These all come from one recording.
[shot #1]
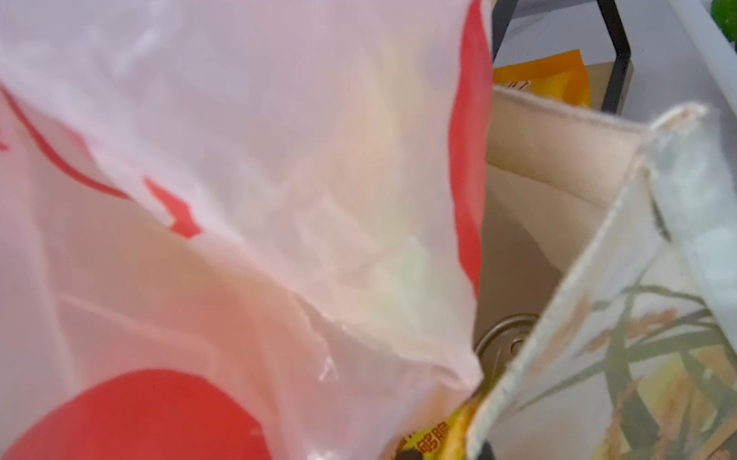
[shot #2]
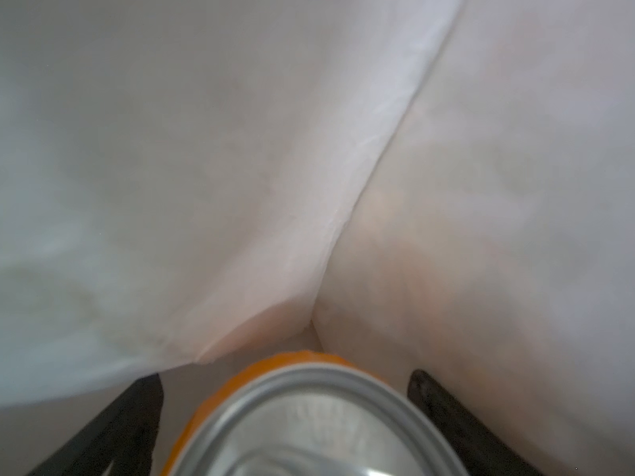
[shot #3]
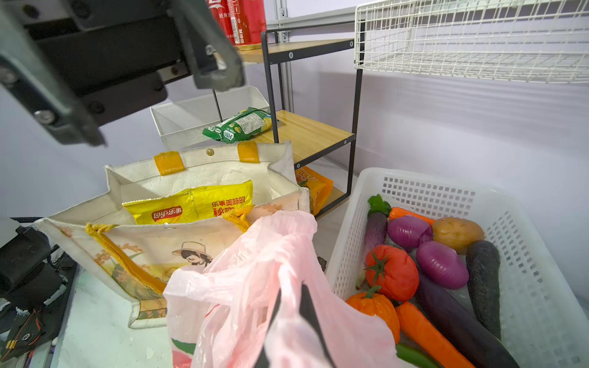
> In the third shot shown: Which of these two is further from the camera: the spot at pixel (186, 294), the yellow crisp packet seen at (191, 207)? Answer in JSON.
{"value": "yellow crisp packet seen at (191, 207)"}
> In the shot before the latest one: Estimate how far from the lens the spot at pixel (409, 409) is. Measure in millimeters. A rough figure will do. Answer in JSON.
{"value_mm": 79}
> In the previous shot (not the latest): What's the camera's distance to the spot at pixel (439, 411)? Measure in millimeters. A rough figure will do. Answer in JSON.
{"value_mm": 81}
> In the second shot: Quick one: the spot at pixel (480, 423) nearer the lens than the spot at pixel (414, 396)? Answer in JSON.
{"value": true}
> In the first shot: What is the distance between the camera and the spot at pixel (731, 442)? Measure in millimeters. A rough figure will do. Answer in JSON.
{"value_mm": 208}
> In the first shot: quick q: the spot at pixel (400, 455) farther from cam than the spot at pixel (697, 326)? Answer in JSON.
{"value": false}
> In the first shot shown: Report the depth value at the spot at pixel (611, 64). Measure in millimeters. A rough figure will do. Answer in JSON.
{"value_mm": 365}
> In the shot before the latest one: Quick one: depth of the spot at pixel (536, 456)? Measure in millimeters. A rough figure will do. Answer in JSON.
{"value_mm": 76}
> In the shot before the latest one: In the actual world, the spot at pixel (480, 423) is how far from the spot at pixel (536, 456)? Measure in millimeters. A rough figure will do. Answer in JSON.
{"value_mm": 17}
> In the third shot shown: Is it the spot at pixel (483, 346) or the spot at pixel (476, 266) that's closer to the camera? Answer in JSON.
{"value": "spot at pixel (483, 346)"}
